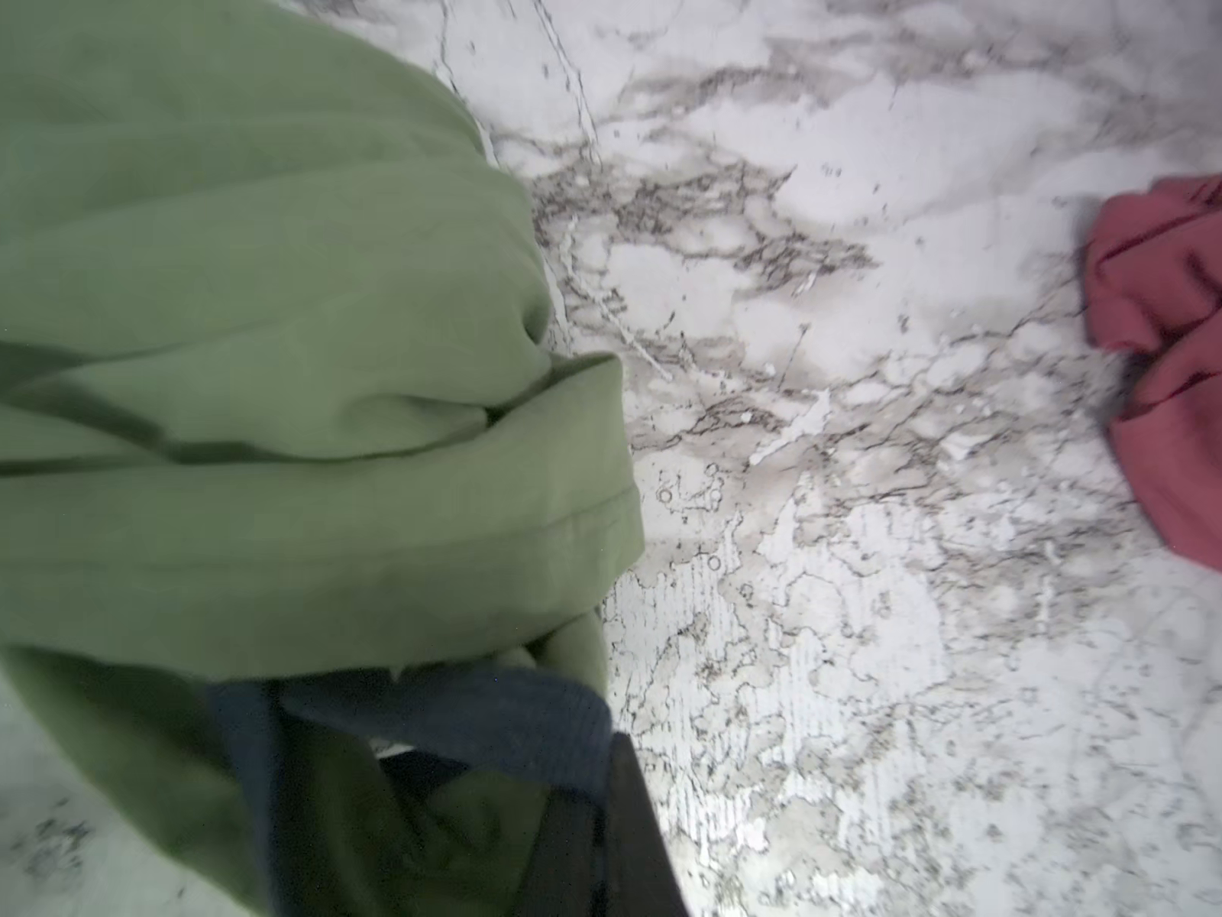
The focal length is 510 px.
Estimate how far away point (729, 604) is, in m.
0.197
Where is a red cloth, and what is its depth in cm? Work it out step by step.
Location: (1195, 250)
Opposite edges: (1194, 178), (1194, 560)
Size in the image = 560 - 178 = 382 px
Physical size ≈ 17.8 cm
Depth = focal length · physical size / size in the image = 510 · 17.8 / 382 = 23.8 cm
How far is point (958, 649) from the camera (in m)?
0.205
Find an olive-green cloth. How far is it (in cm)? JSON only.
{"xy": [75, 281], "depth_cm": 10.9}
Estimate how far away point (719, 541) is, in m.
0.201
